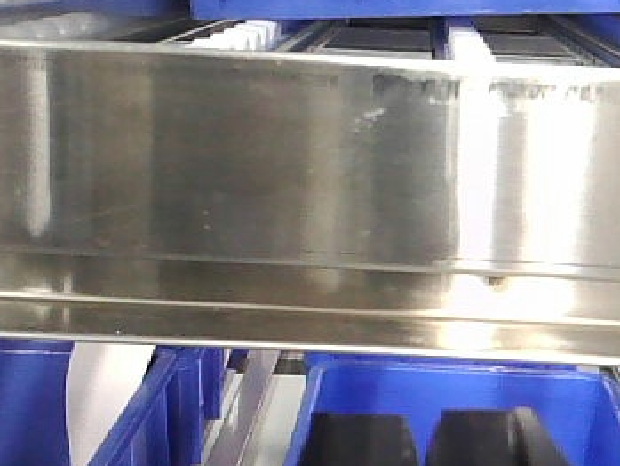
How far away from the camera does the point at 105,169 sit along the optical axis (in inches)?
11.25

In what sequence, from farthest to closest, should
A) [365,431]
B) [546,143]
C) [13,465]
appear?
[13,465], [546,143], [365,431]

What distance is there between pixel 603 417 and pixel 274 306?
1.984ft

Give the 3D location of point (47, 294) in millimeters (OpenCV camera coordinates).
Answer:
(-87, 21, 308)

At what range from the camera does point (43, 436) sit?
0.970m

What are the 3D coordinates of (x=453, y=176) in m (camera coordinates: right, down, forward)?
(0.045, -0.017, 0.272)

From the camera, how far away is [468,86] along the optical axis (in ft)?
0.855

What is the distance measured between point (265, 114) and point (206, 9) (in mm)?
391

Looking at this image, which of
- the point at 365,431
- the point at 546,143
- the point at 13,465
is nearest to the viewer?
the point at 365,431

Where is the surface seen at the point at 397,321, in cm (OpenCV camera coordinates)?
(2.9, 3.0, 29.4)

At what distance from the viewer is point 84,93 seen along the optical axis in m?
0.277

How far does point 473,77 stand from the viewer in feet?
0.851

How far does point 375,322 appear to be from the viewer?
0.294 m

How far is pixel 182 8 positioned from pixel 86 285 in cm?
41.9

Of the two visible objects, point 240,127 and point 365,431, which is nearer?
point 365,431

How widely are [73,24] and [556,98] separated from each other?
33.0 centimetres

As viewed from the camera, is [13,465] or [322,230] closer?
[322,230]

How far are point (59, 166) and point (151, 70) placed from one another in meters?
0.045

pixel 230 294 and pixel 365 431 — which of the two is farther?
pixel 230 294

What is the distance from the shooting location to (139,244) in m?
0.295

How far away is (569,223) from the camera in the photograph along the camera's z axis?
27.3cm

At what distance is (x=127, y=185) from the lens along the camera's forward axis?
0.287 meters

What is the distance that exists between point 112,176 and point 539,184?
0.134 meters
